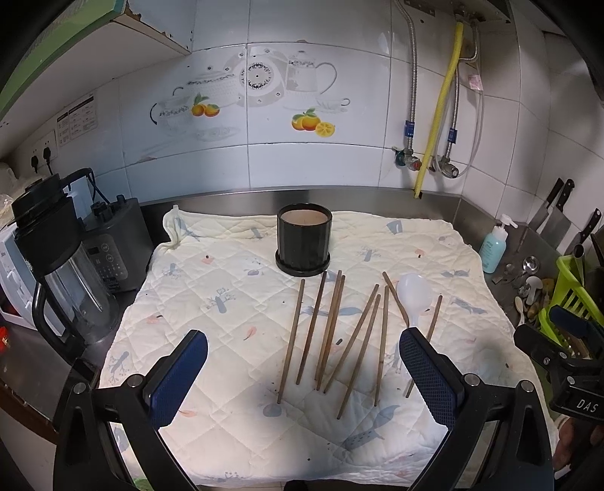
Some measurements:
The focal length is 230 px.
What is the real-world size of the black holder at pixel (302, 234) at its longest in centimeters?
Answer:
15.1 cm
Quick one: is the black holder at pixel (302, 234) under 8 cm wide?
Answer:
No
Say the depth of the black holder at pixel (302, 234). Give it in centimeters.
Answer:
39.7 cm
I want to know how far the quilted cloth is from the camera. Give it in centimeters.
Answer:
43.0 cm
